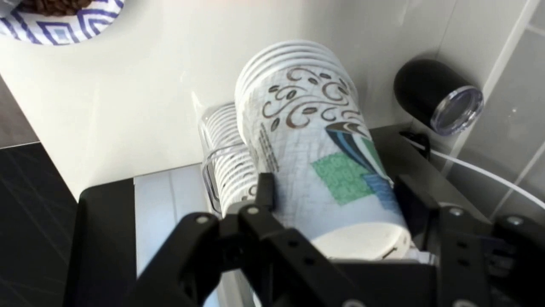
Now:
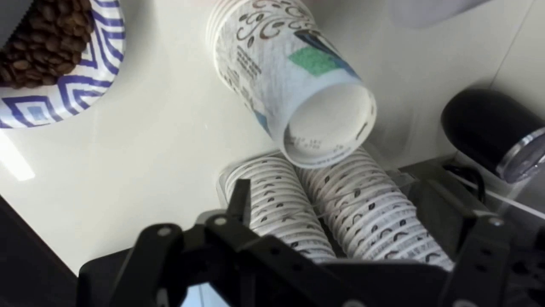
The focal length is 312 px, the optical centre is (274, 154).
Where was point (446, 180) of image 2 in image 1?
[400, 143]
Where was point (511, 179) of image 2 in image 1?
[445, 133]
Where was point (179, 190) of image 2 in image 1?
[167, 127]
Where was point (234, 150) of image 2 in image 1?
[214, 94]
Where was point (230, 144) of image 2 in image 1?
[210, 87]
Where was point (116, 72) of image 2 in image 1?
[121, 6]
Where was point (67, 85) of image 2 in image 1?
[84, 16]
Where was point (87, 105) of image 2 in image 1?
[99, 32]
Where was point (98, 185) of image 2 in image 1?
[101, 112]
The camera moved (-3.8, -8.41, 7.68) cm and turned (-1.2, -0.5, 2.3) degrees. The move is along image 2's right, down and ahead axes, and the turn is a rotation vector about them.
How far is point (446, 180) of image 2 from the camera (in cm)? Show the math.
Same point in image 1: (400, 143)
Lens distortion: small
Corrected for the turn = (400, 143) rotated by (1.2, 0.5, -2.3) degrees = (403, 131)
Shift in y = 131 - 180 = -49 px
Pixels from centre = 131 - 154 = -23 px
Depth = (focal length * move down - pixels from centre * move ahead) / shift = (312 * (-8.41) - (-23) * 7.68) / (-49) = (-2623.92 - (-176.64)) / (-49) = -2447.28 / (-49) = 49.9 cm
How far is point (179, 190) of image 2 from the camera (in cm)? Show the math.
Same point in image 1: (167, 127)
Lens distortion: small
Corrected for the turn = (167, 127) rotated by (1.2, 0.5, -2.3) degrees = (169, 125)
Shift in y = 125 - 190 = -65 px
Pixels from centre = 125 - 154 = -29 px
Depth = (focal length * move down - pixels from centre * move ahead) / shift = (312 * (-8.41) - (-29) * 7.68) / (-65) = (-2623.92 - (-222.72)) / (-65) = -2401.2 / (-65) = 36.9 cm
